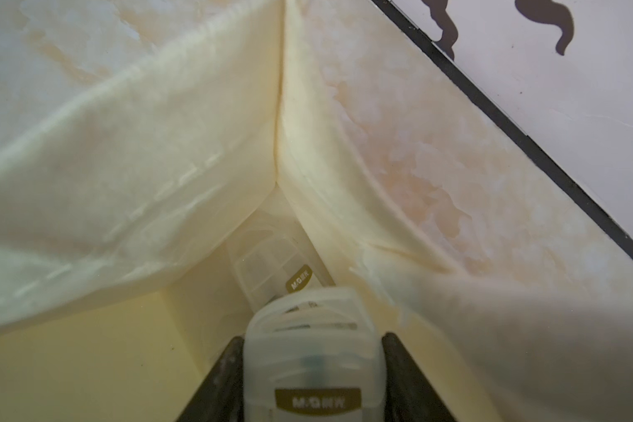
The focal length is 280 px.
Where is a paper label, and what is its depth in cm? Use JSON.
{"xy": [318, 415], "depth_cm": 6.9}
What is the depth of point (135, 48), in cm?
18.8
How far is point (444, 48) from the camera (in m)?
0.28
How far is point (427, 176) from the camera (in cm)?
22.2
